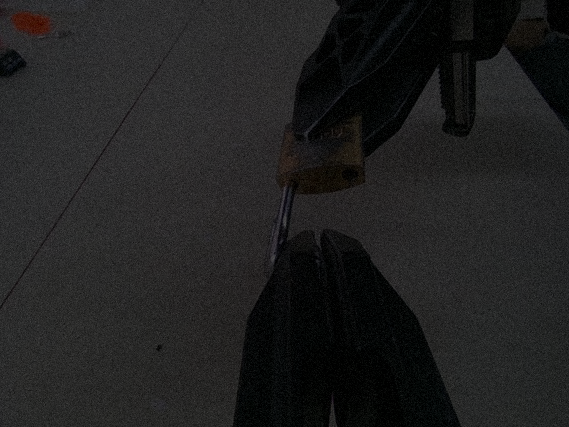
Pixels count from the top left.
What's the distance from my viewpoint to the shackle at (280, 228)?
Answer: About 9.0 centimeters
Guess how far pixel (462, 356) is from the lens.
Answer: About 17.2 centimeters
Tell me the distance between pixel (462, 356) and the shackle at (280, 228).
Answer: About 13.8 centimeters
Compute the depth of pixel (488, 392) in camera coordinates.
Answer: About 16.0 centimeters
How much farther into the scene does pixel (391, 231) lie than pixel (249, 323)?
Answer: About 15.7 centimeters
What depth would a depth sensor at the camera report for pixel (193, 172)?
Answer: About 25.6 centimeters
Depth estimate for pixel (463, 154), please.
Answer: About 27.0 centimeters
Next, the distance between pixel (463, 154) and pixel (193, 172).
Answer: About 20.7 centimeters
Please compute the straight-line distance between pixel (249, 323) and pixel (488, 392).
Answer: About 15.3 centimeters
